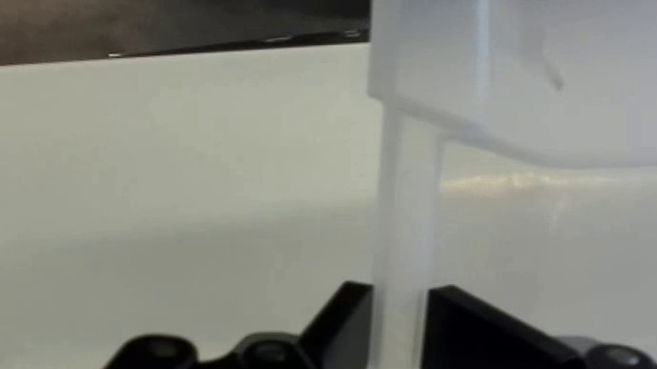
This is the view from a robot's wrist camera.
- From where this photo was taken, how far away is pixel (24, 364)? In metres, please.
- 0.315 metres from the camera.
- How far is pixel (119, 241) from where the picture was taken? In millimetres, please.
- 312 millimetres or so.
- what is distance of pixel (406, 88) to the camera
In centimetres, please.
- 15.4 centimetres.
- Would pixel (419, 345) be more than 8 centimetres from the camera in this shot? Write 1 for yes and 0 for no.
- 1
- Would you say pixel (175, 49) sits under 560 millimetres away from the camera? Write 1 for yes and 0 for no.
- 0
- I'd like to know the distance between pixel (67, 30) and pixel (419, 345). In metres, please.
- About 1.136 metres.
